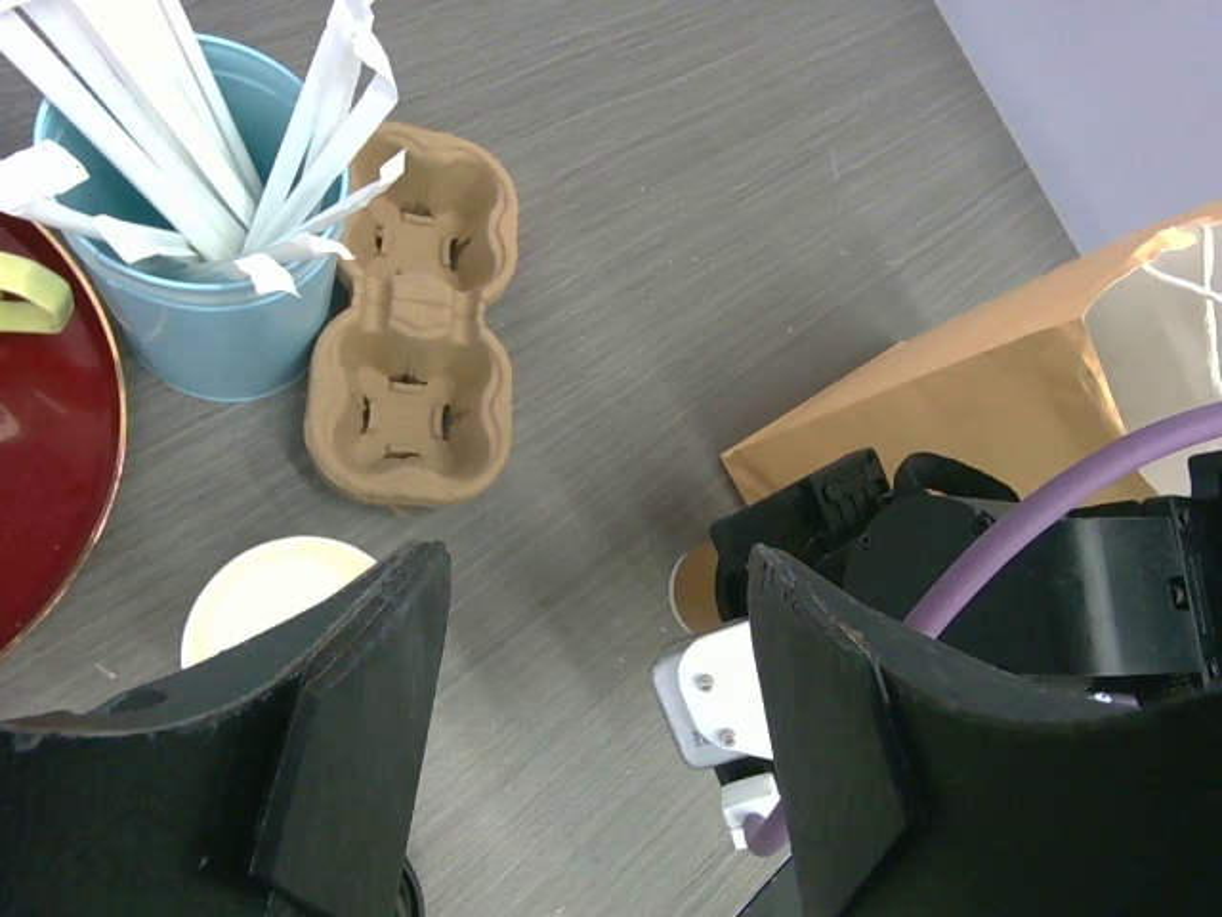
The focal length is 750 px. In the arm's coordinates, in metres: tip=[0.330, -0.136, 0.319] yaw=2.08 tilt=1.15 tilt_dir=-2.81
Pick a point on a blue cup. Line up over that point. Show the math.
Blue cup: at (222, 342)
Where the gripper would land: (400, 615)
Offset right in the picture ≈ -0.096 m
Offset up in the picture ≈ 0.112 m
Picture right, in the arm's axes = (cos(yaw), sin(yaw)) = (cos(2.08), sin(2.08)) = (-0.487, 0.873)
Picture up, in the arm's axes = (-sin(yaw), cos(yaw)) = (-0.873, -0.487)
Move = offset right * picture right + offset up * picture up = -0.096 * (-0.487, 0.873) + 0.112 * (-0.873, -0.487) = (-0.051, -0.138) m
New position = tip + move = (0.330, -0.136) + (-0.051, -0.138) = (0.279, -0.274) m
Length of the move = sqrt((-0.051)^2 + (-0.138)^2) = 0.147 m
Lined up before moving (within 0.02 m)? 0.147 >= 0.02, so no
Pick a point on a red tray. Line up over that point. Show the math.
Red tray: at (62, 381)
Where the gripper would land: (400, 615)
Offset right in the picture ≈ -0.174 m
Offset up in the picture ≈ 0.111 m
Picture right, in the arm's axes = (cos(yaw), sin(yaw)) = (cos(2.08), sin(2.08)) = (-0.487, 0.873)
Picture up, in the arm's axes = (-sin(yaw), cos(yaw)) = (-0.873, -0.487)
Move = offset right * picture right + offset up * picture up = -0.174 * (-0.487, 0.873) + 0.111 * (-0.873, -0.487) = (-0.012, -0.206) m
New position = tip + move = (0.330, -0.136) + (-0.012, -0.206) = (0.318, -0.342) m
Length of the move = sqrt((-0.012)^2 + (-0.206)^2) = 0.206 m
Lined up before moving (within 0.02 m)? 0.206 >= 0.02, so no
